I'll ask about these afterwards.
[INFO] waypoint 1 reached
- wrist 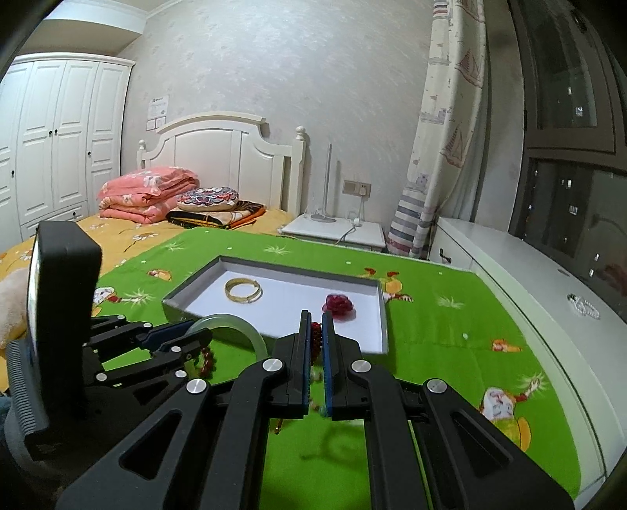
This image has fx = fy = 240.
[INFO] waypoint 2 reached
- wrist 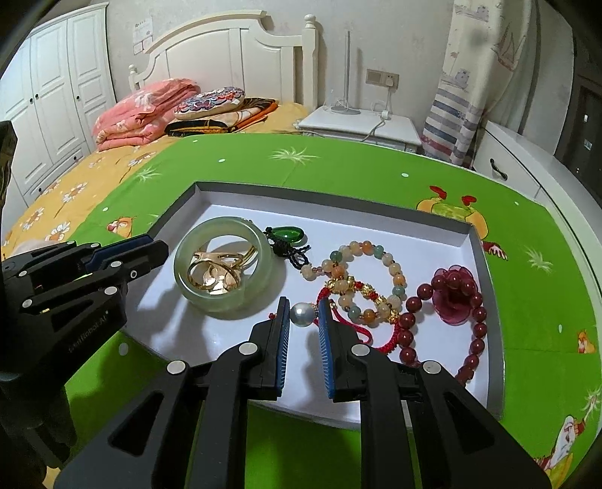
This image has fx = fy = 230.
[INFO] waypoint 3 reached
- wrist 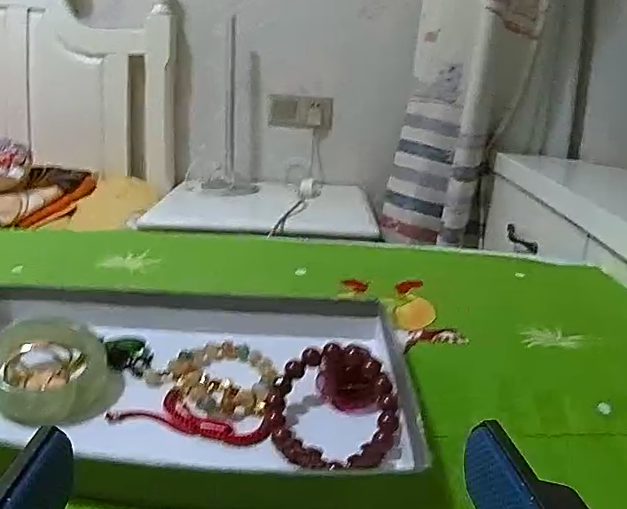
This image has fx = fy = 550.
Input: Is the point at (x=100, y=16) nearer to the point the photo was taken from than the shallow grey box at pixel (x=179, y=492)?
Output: nope
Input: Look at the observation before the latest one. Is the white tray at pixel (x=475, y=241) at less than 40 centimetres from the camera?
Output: yep
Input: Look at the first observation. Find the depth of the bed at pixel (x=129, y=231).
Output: The bed at pixel (x=129, y=231) sits about 107 centimetres away.
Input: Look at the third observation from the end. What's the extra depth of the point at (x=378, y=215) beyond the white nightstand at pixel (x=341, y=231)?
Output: Roughly 25 centimetres farther from the camera.
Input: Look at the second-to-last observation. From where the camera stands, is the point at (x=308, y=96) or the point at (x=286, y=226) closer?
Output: The point at (x=286, y=226) is closest.
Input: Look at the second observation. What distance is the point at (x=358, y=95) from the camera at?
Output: Roughly 105 centimetres.
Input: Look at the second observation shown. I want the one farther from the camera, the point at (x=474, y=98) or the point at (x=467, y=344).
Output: The point at (x=474, y=98), I'd say.
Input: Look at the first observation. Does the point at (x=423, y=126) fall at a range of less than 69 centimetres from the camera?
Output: nope
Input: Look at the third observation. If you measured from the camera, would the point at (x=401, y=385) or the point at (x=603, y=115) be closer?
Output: The point at (x=401, y=385), I think.
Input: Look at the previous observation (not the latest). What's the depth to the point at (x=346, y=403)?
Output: The camera is 12 centimetres from the point at (x=346, y=403).
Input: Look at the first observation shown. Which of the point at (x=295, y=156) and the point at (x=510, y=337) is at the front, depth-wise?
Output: The point at (x=510, y=337), it seems.
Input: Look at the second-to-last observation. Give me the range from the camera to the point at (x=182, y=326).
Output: The depth is 15 centimetres.
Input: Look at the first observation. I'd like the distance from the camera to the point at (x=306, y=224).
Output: It's roughly 136 centimetres from the lens.
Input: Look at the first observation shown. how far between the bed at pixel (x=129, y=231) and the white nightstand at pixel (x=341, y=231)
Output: About 120 centimetres.
